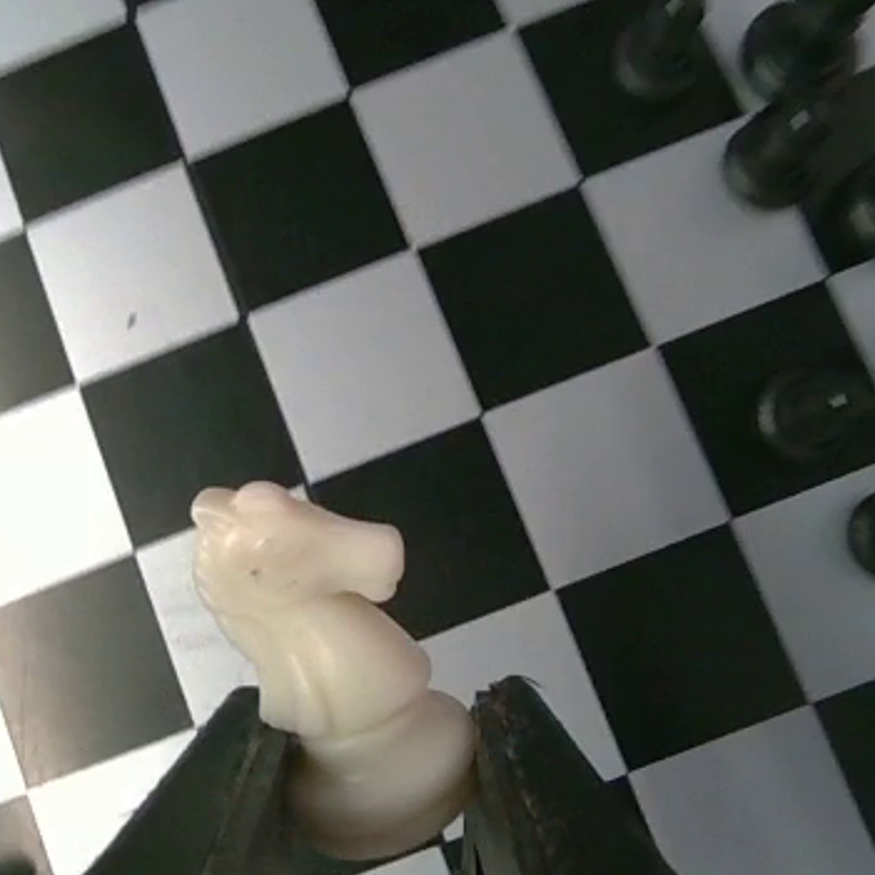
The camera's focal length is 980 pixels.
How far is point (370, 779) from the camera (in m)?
0.077
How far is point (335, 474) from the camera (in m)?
0.169
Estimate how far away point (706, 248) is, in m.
0.168
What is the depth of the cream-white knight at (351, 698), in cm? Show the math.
Physical span ~ 3.2 cm
Opposite edges: (269, 484), (409, 847)
Span in the image = sqrt((409 - 269)**2 + (847 - 484)**2) = 389 px
Distance = focal length * physical span / span in the image = 980 * 3.2 / 389 = 8.1 cm
